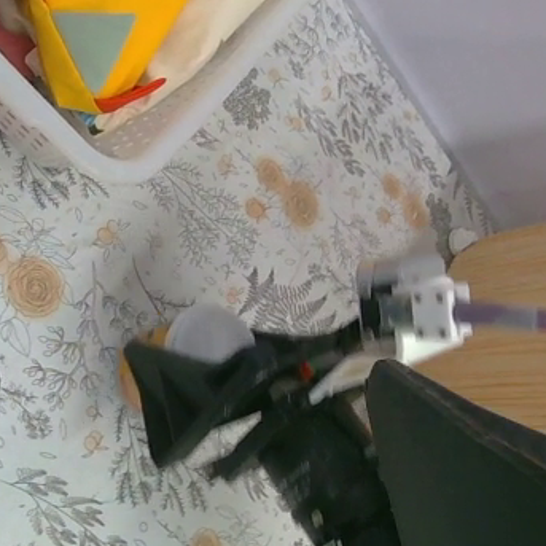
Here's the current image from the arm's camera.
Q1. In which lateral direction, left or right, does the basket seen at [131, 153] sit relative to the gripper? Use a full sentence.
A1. The lateral correction needed for the basket seen at [131, 153] is to the left.

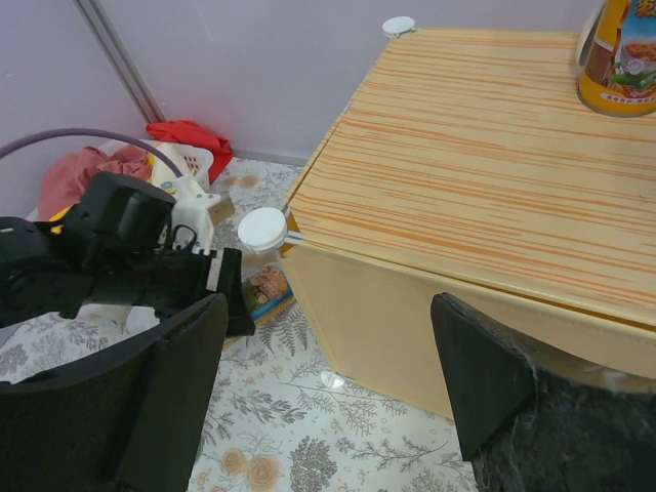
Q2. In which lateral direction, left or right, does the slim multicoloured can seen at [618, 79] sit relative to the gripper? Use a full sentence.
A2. The lateral correction needed for the slim multicoloured can seen at [618, 79] is to the right.

